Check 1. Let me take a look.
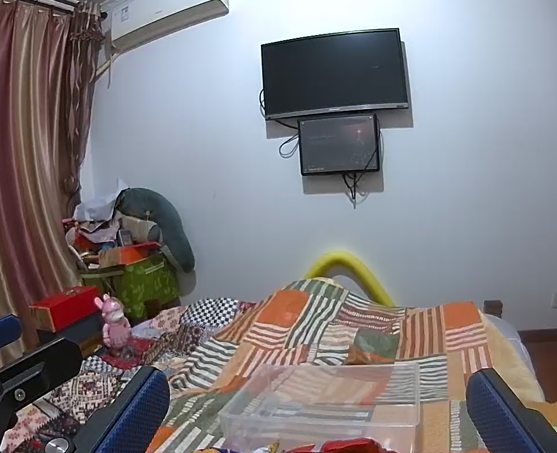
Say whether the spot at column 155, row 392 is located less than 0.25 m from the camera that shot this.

yes

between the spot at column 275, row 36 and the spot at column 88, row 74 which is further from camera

the spot at column 88, row 74

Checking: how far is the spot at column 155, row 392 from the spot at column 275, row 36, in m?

2.02 m

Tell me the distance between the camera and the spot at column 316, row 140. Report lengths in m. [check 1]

1.73 m

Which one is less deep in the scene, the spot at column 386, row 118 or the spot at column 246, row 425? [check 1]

the spot at column 246, row 425

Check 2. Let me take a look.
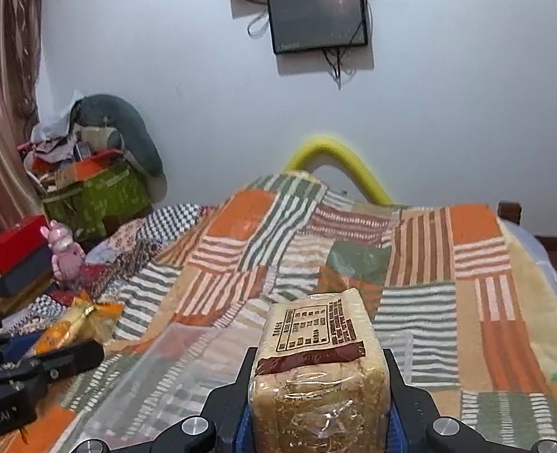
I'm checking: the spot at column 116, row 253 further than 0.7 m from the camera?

yes

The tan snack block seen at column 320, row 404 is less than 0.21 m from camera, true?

yes

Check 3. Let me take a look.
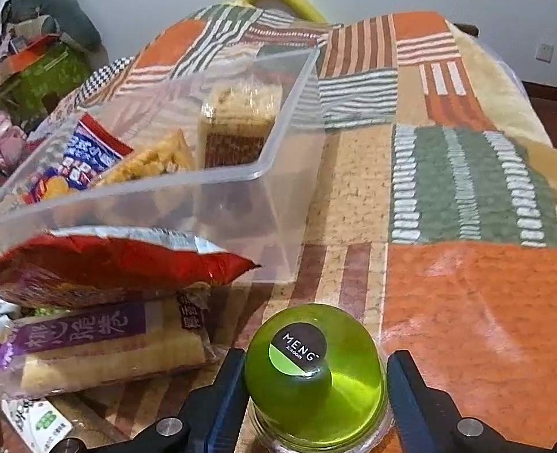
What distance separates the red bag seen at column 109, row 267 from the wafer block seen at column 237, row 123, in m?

0.09 m

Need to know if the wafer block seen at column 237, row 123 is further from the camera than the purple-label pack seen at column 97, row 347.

yes

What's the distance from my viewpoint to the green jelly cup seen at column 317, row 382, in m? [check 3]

0.09 m

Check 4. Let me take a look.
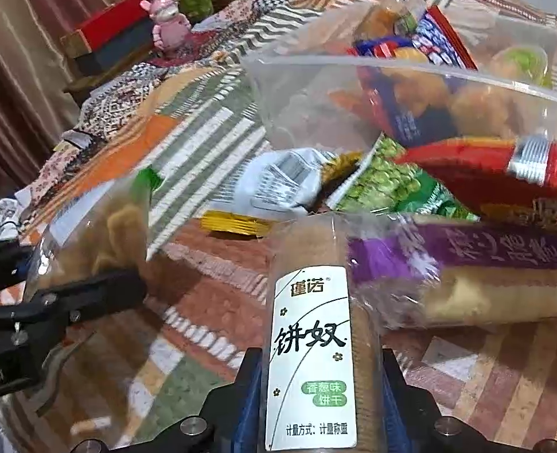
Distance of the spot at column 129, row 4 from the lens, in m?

0.89 m

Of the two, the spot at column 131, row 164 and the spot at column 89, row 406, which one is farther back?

the spot at column 131, row 164

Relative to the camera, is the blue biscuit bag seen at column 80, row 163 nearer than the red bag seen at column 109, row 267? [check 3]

no

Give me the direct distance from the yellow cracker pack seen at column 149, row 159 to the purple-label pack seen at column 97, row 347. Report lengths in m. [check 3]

0.13 m

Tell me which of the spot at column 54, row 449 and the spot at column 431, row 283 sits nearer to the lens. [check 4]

the spot at column 431, row 283

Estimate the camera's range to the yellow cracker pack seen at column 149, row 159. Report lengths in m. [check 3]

0.22 m

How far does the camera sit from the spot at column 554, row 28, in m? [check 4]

0.17 m

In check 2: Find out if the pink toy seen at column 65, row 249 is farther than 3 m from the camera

no

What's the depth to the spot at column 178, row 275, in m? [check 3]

0.13 m

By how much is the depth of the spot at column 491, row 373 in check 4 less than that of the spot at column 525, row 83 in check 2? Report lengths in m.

1.06 m

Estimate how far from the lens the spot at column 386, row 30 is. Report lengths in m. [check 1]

1.54 m

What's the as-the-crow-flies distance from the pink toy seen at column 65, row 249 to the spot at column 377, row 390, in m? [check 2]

1.19 m

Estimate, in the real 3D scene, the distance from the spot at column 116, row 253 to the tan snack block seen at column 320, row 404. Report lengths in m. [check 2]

1.21 m

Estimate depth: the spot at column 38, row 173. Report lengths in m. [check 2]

1.58 m

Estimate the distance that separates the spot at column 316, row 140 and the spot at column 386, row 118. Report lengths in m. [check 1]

0.37 m

